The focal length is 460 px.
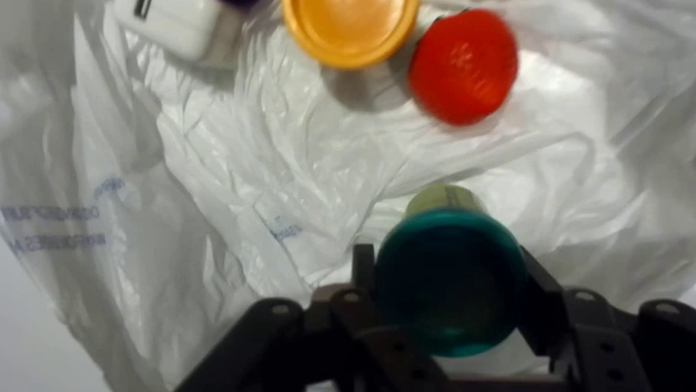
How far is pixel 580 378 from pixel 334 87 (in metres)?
0.177

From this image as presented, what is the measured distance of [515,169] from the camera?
0.712 ft

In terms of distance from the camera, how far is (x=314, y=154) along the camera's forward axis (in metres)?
0.239

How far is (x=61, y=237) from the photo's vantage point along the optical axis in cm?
18.7

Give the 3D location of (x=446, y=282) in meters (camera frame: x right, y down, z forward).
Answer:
(0.031, 0.028, 0.146)

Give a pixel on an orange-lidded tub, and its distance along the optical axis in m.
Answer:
[353,18], 0.175 m

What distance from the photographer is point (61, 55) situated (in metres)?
0.209

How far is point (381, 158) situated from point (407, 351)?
0.148m

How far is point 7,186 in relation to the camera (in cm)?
17.7

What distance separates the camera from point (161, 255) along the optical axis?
21.2 centimetres

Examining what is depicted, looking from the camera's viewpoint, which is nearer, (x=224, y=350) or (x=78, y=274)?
(x=224, y=350)

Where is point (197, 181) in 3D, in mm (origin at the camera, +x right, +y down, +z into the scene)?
(-79, -7, 244)

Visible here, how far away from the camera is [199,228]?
232 mm

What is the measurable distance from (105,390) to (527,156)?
0.988 ft

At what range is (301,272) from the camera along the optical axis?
245 millimetres

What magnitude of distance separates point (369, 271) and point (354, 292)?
0.017m

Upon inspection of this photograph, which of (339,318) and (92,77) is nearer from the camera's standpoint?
(339,318)

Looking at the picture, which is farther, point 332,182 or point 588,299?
point 332,182
